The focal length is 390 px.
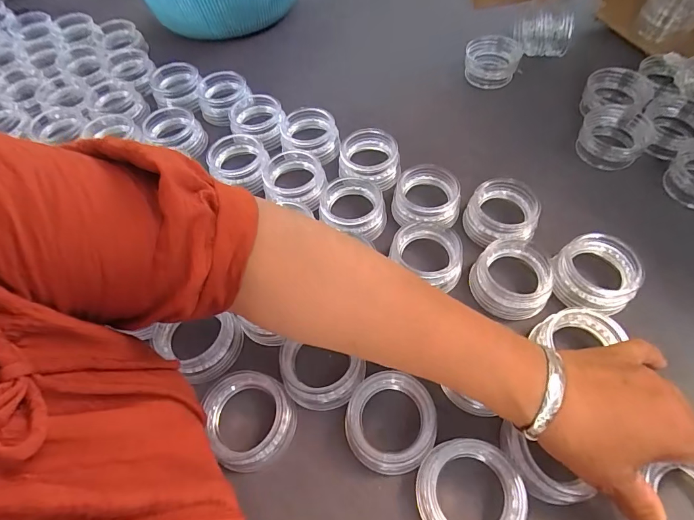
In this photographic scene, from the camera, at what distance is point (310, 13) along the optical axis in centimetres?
69.3

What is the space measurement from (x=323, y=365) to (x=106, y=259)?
0.608 ft

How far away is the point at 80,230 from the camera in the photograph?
186 millimetres

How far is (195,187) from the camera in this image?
0.216 meters

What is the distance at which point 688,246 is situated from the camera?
0.434 m

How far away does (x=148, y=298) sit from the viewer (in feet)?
0.691

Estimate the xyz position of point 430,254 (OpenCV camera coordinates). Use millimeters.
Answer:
(82, -6, 382)

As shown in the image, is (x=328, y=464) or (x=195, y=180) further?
(x=328, y=464)

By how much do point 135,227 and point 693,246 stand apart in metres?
0.549

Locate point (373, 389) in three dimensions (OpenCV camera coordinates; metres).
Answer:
(0.020, 0.098, 0.297)

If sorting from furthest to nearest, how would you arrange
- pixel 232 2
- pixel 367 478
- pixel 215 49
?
pixel 215 49, pixel 232 2, pixel 367 478

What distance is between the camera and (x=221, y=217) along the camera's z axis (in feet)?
0.716

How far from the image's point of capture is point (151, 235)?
7.94 inches

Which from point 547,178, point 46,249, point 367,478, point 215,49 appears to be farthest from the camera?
point 215,49

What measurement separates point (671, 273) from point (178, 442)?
53.2 cm

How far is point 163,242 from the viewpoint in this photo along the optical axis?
7.95 inches

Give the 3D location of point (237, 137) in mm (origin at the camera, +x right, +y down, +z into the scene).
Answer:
(-122, -138, 442)

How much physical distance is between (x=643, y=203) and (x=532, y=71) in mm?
225

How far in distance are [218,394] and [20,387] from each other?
0.507ft

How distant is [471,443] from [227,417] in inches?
7.20

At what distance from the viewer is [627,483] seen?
0.702ft

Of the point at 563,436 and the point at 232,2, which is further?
the point at 232,2

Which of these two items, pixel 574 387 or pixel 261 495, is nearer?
pixel 574 387
